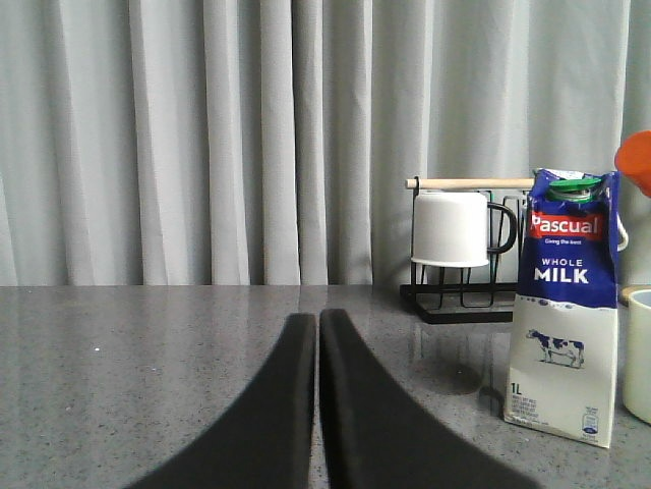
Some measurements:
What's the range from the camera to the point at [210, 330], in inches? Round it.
23 inches.

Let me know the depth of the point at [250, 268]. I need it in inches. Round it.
32 inches.

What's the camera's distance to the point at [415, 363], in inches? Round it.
20 inches.

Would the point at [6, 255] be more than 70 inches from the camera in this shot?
No.

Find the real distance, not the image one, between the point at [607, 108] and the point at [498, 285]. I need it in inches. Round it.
12 inches.

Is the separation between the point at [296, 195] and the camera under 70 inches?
Yes.

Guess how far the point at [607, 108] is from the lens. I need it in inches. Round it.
30 inches.

